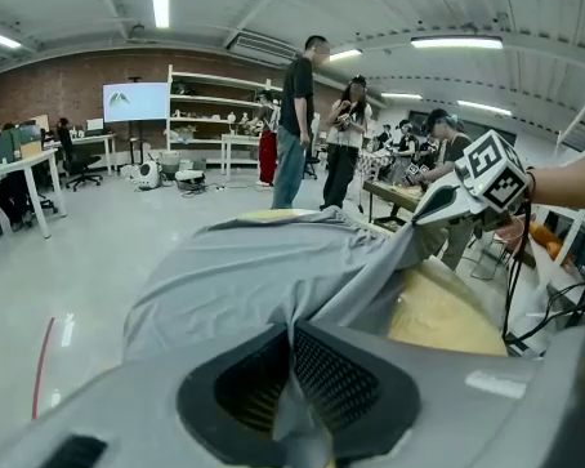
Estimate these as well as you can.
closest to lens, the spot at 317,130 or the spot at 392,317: the spot at 392,317
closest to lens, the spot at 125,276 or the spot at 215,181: the spot at 125,276
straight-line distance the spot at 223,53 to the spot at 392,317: 5.30m
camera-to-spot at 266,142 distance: 2.94m
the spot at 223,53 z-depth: 3.20m
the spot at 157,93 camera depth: 2.78m
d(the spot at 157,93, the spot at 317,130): 4.02m
